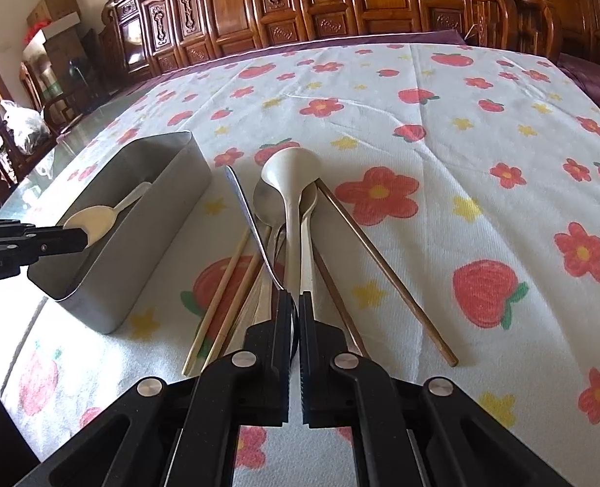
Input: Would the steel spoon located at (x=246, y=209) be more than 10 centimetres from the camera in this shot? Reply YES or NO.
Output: YES.
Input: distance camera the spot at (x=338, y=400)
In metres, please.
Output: 0.070 metres from the camera.
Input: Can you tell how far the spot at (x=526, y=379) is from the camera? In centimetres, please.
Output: Roughly 12.1 centimetres from the viewpoint.
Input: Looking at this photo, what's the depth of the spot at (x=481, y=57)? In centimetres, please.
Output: About 40.4 centimetres.
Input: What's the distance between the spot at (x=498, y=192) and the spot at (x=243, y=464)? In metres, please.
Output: Best guess: 0.265 metres.
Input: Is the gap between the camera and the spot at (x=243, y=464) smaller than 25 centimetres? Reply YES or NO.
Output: YES.
